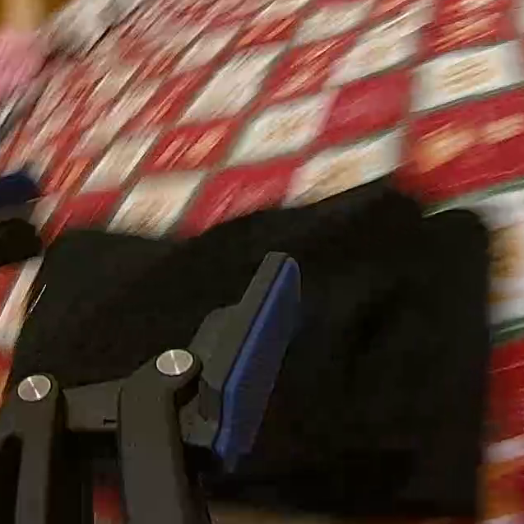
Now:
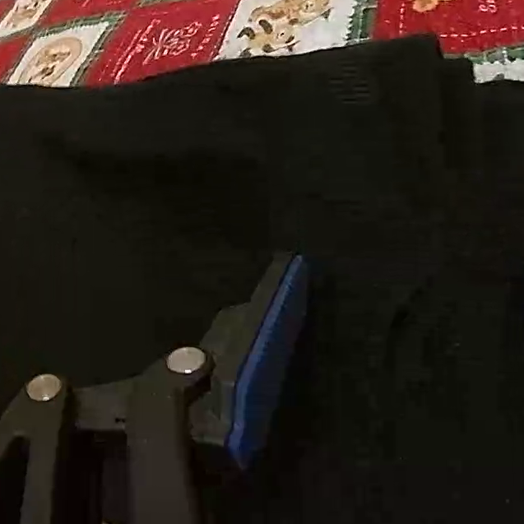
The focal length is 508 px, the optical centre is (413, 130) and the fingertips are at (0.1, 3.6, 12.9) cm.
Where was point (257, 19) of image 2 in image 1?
[316, 180]
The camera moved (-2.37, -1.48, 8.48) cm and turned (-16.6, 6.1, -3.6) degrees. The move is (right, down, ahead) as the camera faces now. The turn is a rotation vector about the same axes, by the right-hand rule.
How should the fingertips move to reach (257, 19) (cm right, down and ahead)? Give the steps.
In image 1: (316, 180)
Lens distortion: small
With the camera's turn undone = (316, 180) rotated by (16.6, -6.1, 3.6) degrees = (258, 22)
Disparity in y = 22 - 19 = 3 px, too small to triangulate
Estimated depth ≈ 25.2 cm
Right of the camera ≈ -8.2 cm
Down from the camera ≈ -5.8 cm
From the fingertips = (right, down, depth) - fingertips = (-8.2, -5.8, 25.2) - (0.1, 3.6, 12.9) = (-8.3, -9.4, 12.3) cm
Is that point where the fingertips would close? no
